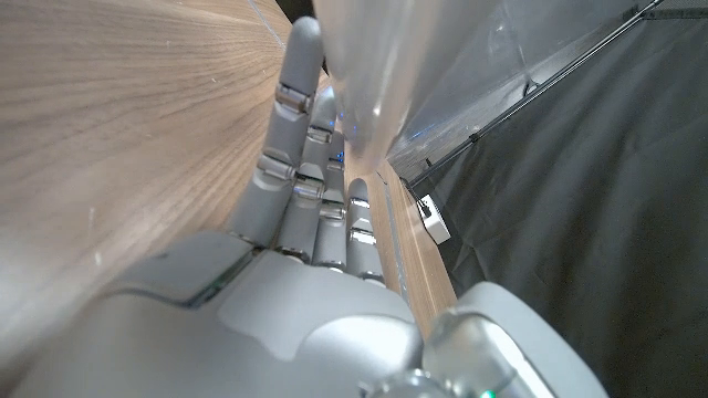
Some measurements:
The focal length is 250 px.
Tell me the distance between point (229,81) and point (271,93). Use centimeters. Round it. Just the number.

8

Seen from the camera, which is farther off, point (229,81) or point (430,249)?

point (430,249)

depth from camera for point (271,93)
Use centimeters. Round it. Just the number.

31

Point (582,191) — depth in centimeters? Round it. Just the number.

55

Give me the range from the camera to point (544,294). Use centimeters. Round it. Just the number.

47

What's the distance from my viewpoint to point (179,93) in centimeters? Round it. Just the number.

17

